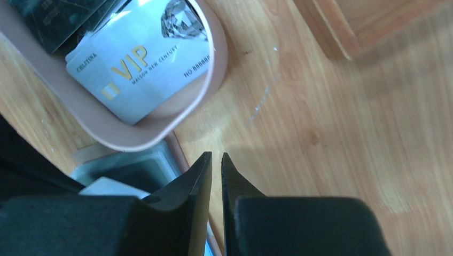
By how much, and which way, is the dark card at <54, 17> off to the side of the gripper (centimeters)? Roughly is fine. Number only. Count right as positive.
-10
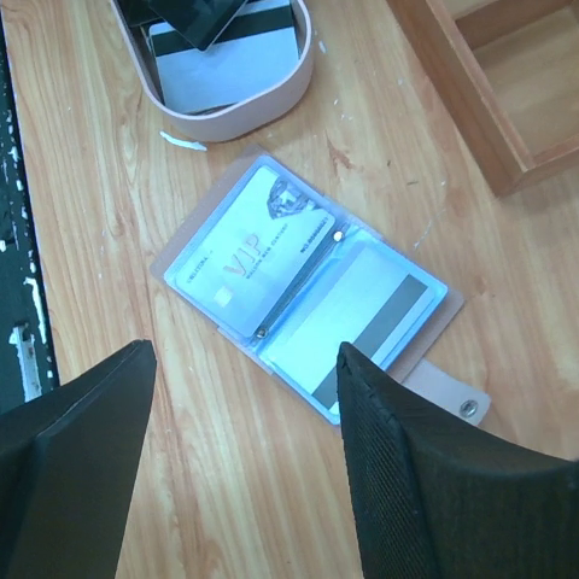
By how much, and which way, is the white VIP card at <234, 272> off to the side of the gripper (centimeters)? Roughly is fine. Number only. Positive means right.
-1
